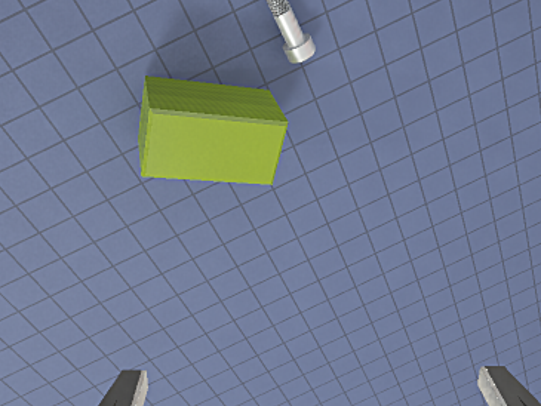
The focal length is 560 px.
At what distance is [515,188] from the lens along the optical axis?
0.32m

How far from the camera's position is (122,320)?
30.2 centimetres

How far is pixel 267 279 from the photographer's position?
31.0 cm

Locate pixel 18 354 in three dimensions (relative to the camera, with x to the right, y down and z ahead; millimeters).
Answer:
(-133, 80, 298)

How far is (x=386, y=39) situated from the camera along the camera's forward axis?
0.810ft

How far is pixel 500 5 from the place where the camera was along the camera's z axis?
0.823 ft

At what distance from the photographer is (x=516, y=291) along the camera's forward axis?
368mm

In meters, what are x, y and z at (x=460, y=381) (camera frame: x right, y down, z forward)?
(0.135, 0.127, 0.410)

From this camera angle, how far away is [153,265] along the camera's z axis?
0.29 m

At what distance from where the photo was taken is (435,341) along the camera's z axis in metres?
0.38
